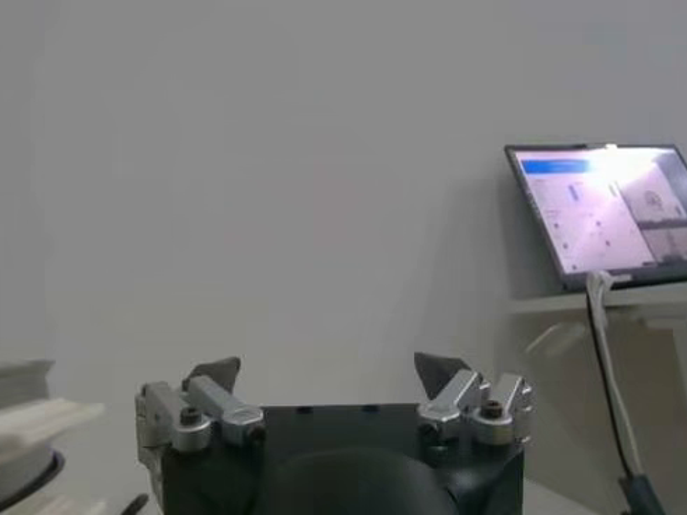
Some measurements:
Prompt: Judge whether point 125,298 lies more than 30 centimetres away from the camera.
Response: yep

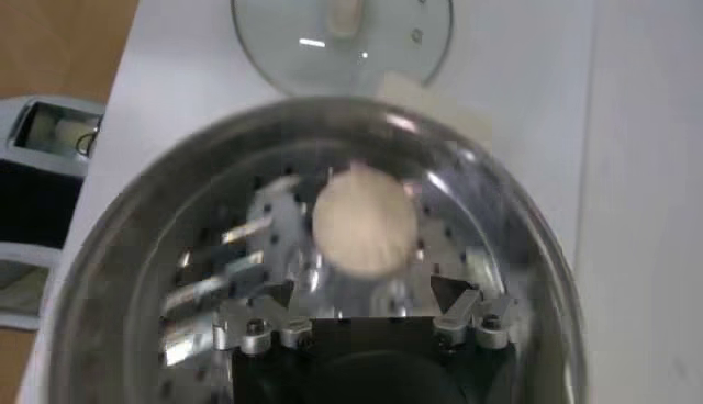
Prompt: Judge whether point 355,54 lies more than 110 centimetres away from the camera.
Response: nope

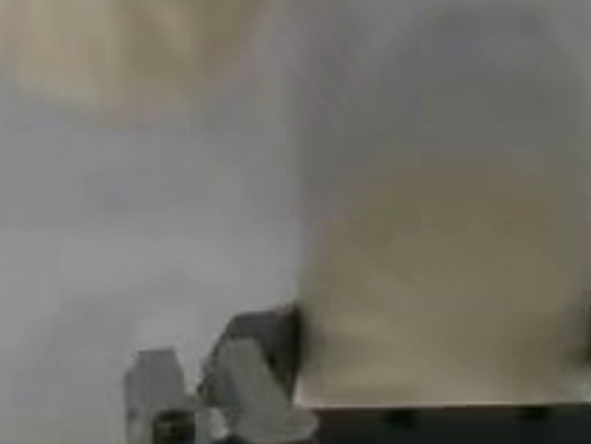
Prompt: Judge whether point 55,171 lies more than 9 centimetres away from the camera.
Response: yep

